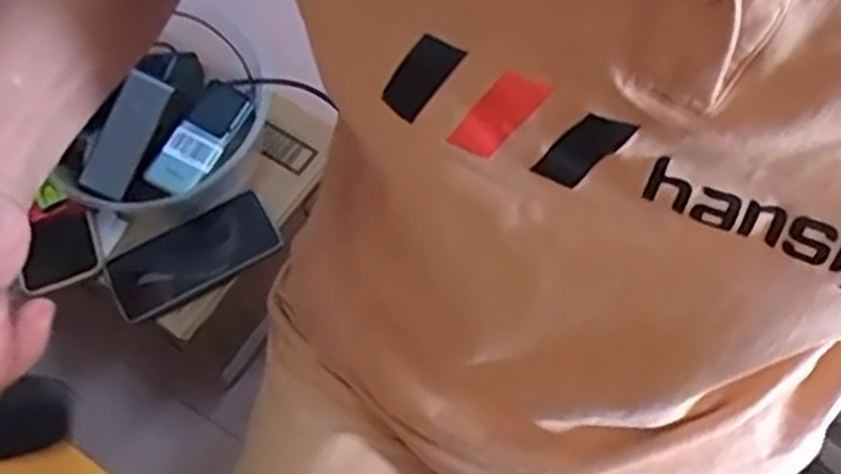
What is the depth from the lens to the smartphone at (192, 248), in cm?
81.3
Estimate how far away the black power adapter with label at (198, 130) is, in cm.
83.2
